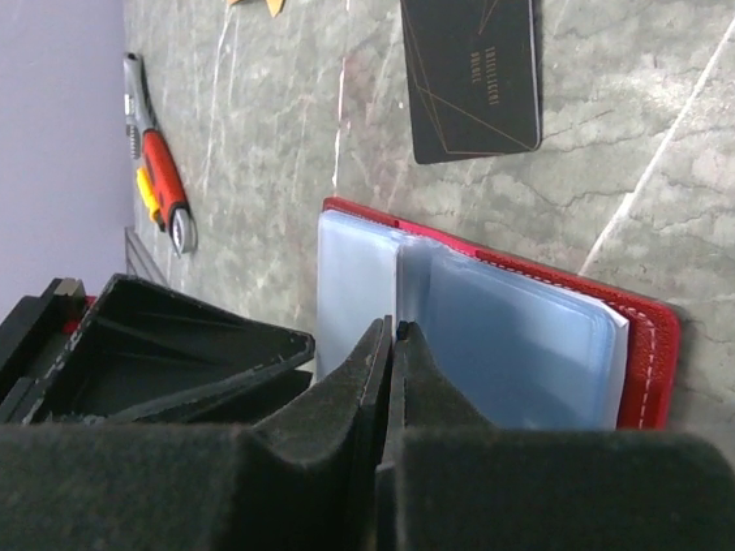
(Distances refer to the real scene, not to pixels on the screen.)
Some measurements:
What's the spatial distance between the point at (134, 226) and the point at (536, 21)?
660 millimeters
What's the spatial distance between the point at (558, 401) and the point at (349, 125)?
136 millimeters
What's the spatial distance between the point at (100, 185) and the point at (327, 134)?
552 millimeters
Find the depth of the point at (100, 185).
696 millimeters
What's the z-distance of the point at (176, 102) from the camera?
453 millimeters
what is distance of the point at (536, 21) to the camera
133 millimeters
